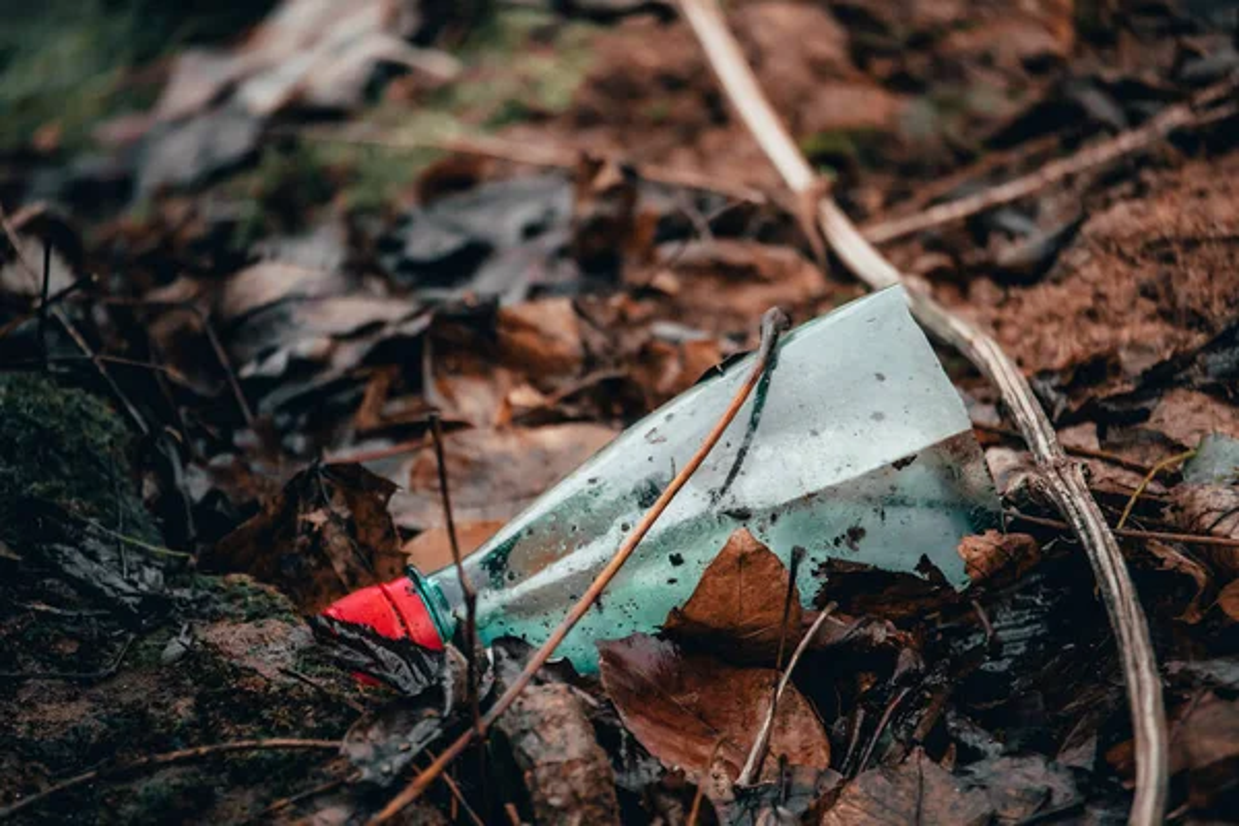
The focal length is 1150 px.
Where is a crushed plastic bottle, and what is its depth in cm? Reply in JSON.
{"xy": [769, 473], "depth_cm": 33.6}
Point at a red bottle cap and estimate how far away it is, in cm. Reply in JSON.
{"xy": [391, 612], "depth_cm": 33.1}
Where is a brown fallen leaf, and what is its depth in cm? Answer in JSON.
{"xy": [705, 711], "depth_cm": 31.0}
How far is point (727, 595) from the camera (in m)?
0.310
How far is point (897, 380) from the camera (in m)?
0.334
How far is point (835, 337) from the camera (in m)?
0.349
